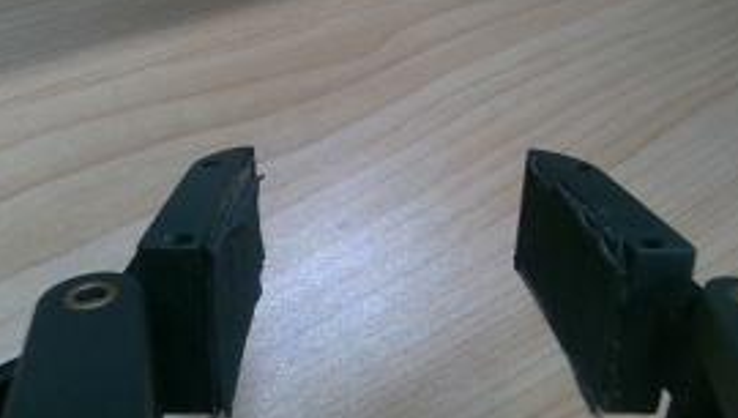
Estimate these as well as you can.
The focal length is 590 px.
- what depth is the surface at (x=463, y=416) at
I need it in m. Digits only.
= 0.132
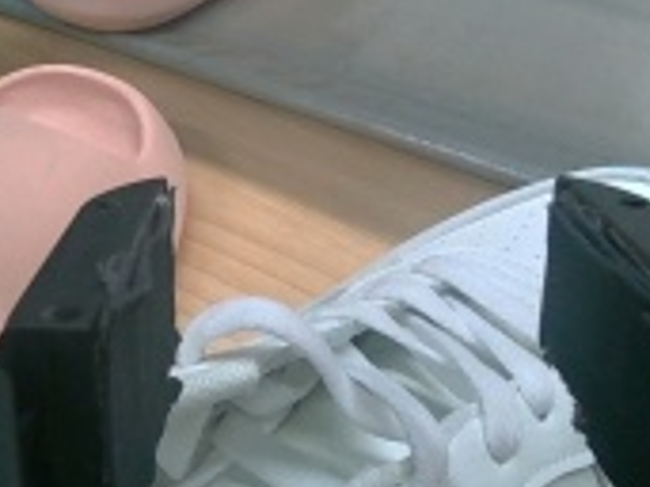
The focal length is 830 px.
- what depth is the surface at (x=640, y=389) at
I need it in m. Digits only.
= 0.083
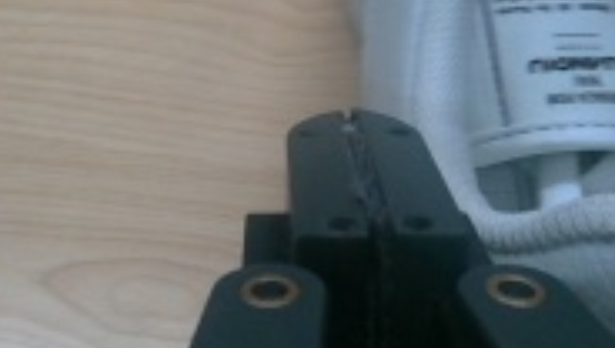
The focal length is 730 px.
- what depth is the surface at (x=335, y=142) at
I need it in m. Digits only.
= 0.110
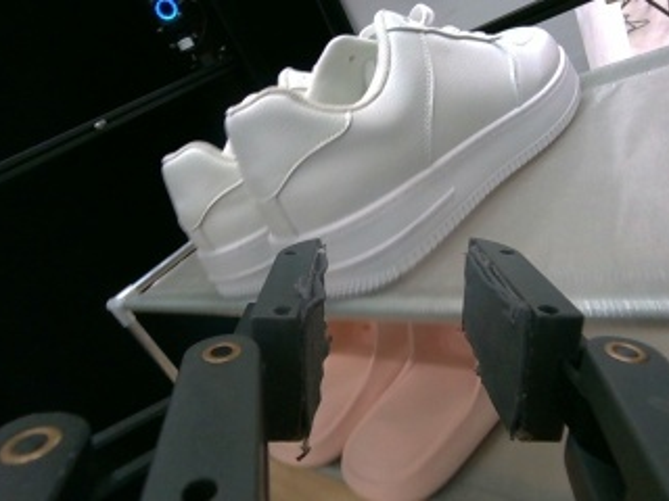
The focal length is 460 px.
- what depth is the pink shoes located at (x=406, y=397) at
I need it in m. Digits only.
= 0.360
